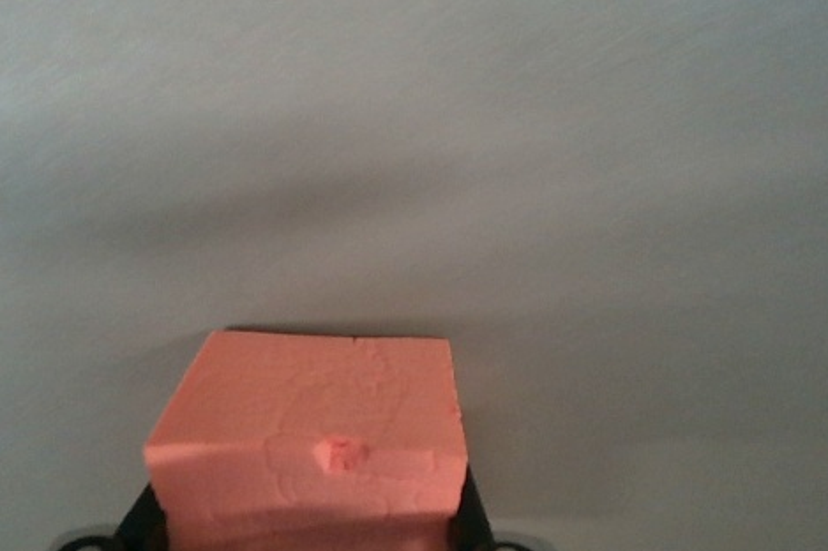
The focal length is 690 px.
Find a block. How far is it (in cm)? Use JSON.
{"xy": [308, 454], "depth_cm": 13.1}
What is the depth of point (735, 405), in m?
0.18
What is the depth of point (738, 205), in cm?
16.3
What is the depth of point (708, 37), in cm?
15.2
